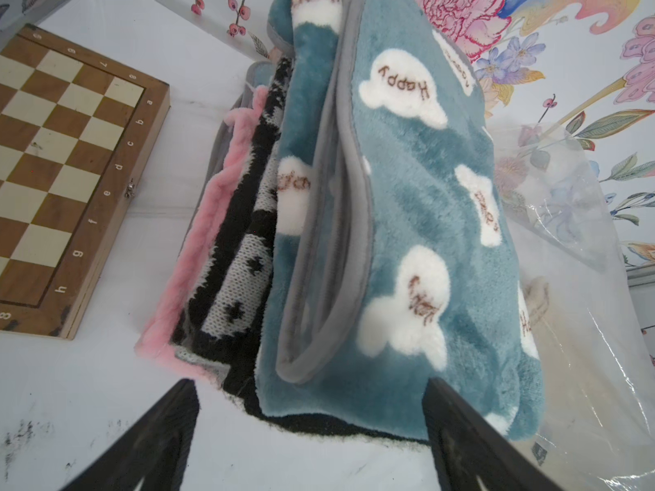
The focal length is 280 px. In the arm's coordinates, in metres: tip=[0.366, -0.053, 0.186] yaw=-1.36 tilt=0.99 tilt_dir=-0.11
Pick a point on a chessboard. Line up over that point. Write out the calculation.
Chessboard: pixel (16, 179)
Where the gripper would land: (283, 393)
Error right in the picture ≈ -0.173 m
Error up in the picture ≈ 0.132 m
Picture right, in the arm's axes = (cos(yaw), sin(yaw)) = (cos(-1.36), sin(-1.36)) = (0.209, -0.978)
Picture up, in the arm's axes = (-sin(yaw), cos(yaw)) = (0.978, 0.209)
Move = error right × picture right + error up × picture up = -0.173 × (0.209, -0.978) + 0.132 × (0.978, 0.209) = (0.093, 0.197) m
New position = tip + move = (0.366, -0.053) + (0.093, 0.197) = (0.459, 0.144) m
Distance to move = √(0.093² + 0.197²) = 0.218 m
Lined up already (within 0.02 m)? 0.218 ≥ 0.02, so no
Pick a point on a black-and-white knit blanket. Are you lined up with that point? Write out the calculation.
Black-and-white knit blanket: pixel (238, 272)
Where the gripper would land: (283, 393)
Error right in the picture ≈ -0.019 m
Error up in the picture ≈ 0.059 m
Picture right, in the arm's axes = (cos(yaw), sin(yaw)) = (cos(-1.36), sin(-1.36)) = (0.209, -0.978)
Picture up, in the arm's axes = (-sin(yaw), cos(yaw)) = (0.978, 0.209)
Move = error right × picture right + error up × picture up = -0.019 × (0.209, -0.978) + 0.059 × (0.978, 0.209) = (0.054, 0.031) m
New position = tip + move = (0.366, -0.053) + (0.054, 0.031) = (0.420, -0.022) m
Distance to move = √(0.054² + 0.031²) = 0.062 m
Lined up (within 0.02 m)? 0.062 ≥ 0.02, so no
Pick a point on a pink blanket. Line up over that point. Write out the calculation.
Pink blanket: pixel (196, 238)
Where the gripper would land: (283, 393)
Error right in the picture ≈ -0.045 m
Error up in the picture ≈ 0.102 m
Picture right, in the arm's axes = (cos(yaw), sin(yaw)) = (cos(-1.36), sin(-1.36)) = (0.209, -0.978)
Picture up, in the arm's axes = (-sin(yaw), cos(yaw)) = (0.978, 0.209)
Move = error right × picture right + error up × picture up = -0.045 × (0.209, -0.978) + 0.102 × (0.978, 0.209) = (0.090, 0.065) m
New position = tip + move = (0.366, -0.053) + (0.090, 0.065) = (0.456, 0.012) m
Distance to move = √(0.090² + 0.065²) = 0.111 m
Lined up already (within 0.02 m)? 0.111 ≥ 0.02, so no
